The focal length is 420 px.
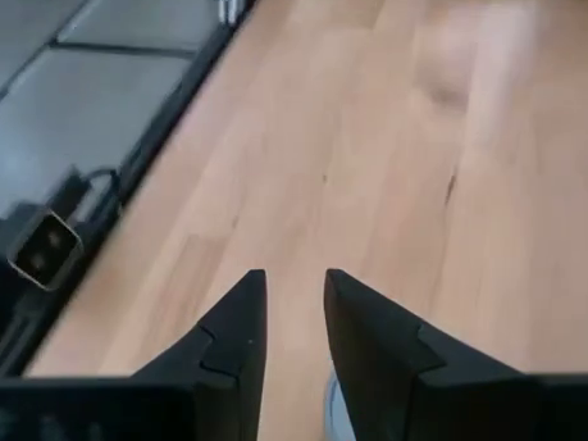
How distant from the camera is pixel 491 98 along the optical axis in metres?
0.34

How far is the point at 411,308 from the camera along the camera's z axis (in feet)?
0.80

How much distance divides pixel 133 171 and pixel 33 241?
0.351 feet

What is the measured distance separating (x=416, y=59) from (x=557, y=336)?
0.829 feet

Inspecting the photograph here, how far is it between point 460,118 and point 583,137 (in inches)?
3.19

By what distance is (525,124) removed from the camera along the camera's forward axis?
0.32 meters

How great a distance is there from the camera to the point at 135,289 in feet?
0.88

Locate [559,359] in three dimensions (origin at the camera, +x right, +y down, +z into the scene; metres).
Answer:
(0.134, 0.071, 0.219)

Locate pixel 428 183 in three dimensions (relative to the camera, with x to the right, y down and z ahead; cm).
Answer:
(9.3, -2.6, 29.5)

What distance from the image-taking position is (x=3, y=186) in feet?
5.18

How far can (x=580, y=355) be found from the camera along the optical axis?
219 mm

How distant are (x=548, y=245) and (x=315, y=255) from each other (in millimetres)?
140

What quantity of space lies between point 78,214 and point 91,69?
204.2cm

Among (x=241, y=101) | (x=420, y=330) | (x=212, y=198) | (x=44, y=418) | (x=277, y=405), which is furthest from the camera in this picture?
(x=241, y=101)

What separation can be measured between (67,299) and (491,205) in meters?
0.29

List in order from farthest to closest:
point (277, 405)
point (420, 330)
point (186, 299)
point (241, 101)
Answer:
1. point (241, 101)
2. point (186, 299)
3. point (277, 405)
4. point (420, 330)

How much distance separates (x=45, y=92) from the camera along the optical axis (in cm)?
191.9

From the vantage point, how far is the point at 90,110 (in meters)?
1.78

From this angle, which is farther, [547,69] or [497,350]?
[547,69]

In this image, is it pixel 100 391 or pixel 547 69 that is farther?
pixel 547 69

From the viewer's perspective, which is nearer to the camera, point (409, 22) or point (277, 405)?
point (277, 405)

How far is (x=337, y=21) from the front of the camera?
1.390 ft

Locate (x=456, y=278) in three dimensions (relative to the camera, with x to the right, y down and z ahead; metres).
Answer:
(0.095, 0.034, 0.251)
